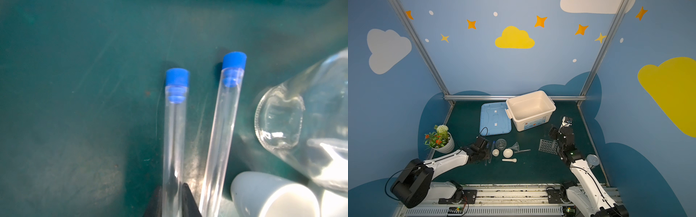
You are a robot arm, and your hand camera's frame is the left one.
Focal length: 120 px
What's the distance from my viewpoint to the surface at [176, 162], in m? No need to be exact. 0.09 m
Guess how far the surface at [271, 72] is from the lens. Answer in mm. 105 mm
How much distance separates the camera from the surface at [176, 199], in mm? 87 mm
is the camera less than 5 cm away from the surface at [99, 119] no
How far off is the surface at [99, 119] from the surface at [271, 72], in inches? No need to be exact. 6 in
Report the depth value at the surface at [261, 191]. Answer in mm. 74 mm
